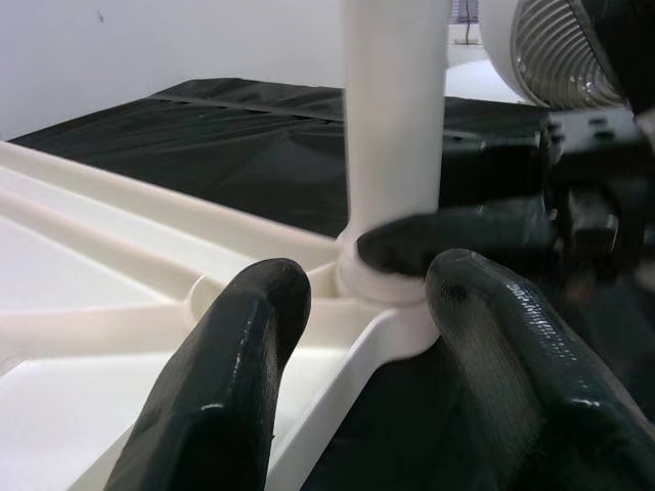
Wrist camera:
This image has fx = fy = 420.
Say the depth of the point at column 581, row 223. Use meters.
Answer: 0.119 meters.
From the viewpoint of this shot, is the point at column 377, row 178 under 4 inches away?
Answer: no
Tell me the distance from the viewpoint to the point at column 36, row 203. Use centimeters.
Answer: 28.4 centimeters.
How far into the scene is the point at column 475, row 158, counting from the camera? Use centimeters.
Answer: Maybe 16.2 centimeters.
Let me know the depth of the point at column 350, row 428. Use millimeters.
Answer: It's roughly 157 millimeters from the lens.
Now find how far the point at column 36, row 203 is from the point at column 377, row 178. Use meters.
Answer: roughly 0.258 meters
